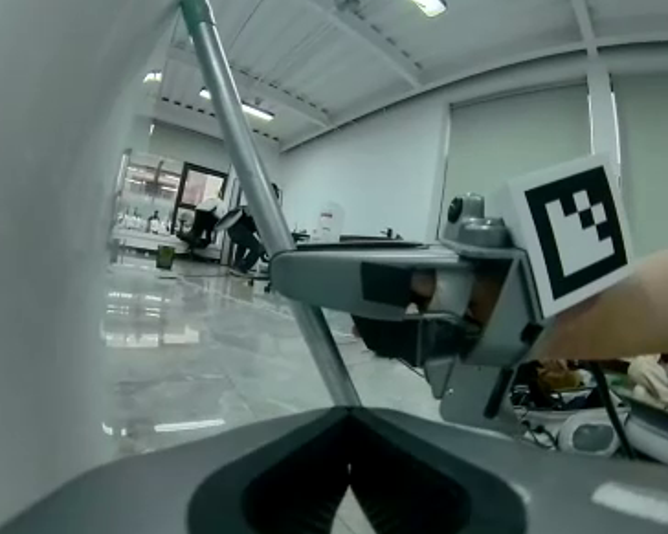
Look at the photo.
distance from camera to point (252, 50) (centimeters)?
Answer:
283.2 centimeters.
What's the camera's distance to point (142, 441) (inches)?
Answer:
16.1 inches.
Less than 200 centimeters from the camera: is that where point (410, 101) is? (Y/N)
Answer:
N.
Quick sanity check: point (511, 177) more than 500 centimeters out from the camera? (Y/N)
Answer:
N.
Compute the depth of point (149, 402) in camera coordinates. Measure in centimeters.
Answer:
53.4 centimeters.
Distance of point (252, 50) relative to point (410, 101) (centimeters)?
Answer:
205.4 centimeters.
